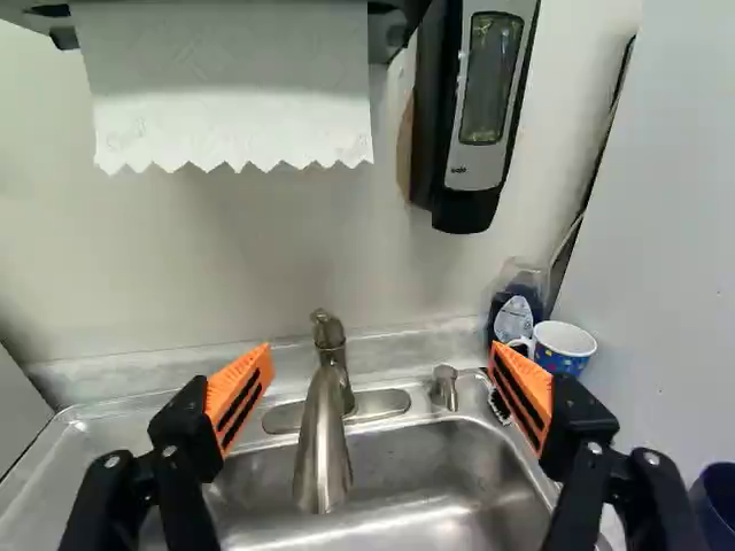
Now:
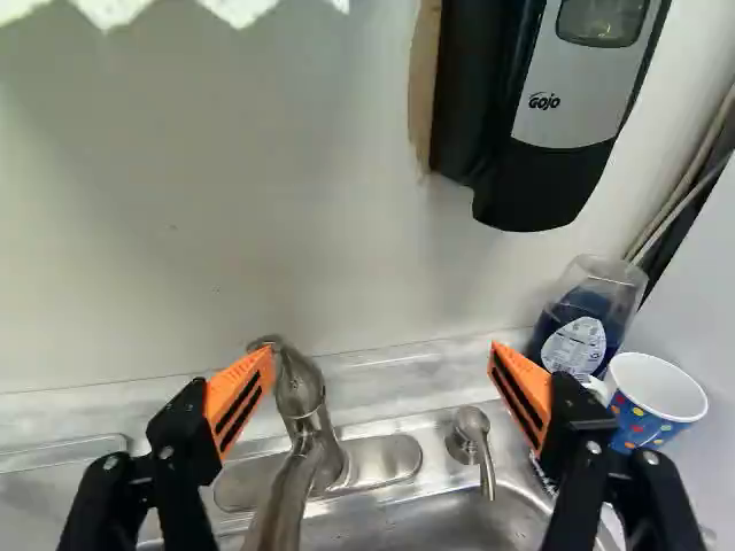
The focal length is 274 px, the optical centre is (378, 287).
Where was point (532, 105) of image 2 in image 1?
[452, 171]
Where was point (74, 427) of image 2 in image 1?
[157, 380]
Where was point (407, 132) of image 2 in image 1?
[395, 181]
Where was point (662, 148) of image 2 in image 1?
[556, 188]
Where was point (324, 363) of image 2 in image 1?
hidden
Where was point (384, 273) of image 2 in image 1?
[383, 268]
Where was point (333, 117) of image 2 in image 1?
[354, 174]
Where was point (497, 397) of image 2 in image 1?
[468, 366]
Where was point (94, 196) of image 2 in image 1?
[216, 215]
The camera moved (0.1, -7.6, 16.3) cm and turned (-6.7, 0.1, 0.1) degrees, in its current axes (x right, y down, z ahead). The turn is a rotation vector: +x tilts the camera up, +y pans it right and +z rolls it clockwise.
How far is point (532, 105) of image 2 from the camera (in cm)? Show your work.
Same point in image 1: (452, 171)
Lens distortion: small
Corrected for the turn = (452, 171) rotated by (6.7, -0.1, -0.1) degrees = (456, 131)
Shift in x = 456 - 532 = -76 px
Pixels from centre = 456 - 378 = 78 px
Depth = (focal length * move right - pixels from centre * move ahead) / shift = (274 * 0.1 - 78 * 16.3) / (-76) = (27.4 - 1271.4) / (-76) = -1244 / (-76) = 16.4 cm
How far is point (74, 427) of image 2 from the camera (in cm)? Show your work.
Same point in image 1: (157, 380)
Lens distortion: too large to triangulate
Depth by eye ~ 35.0 cm
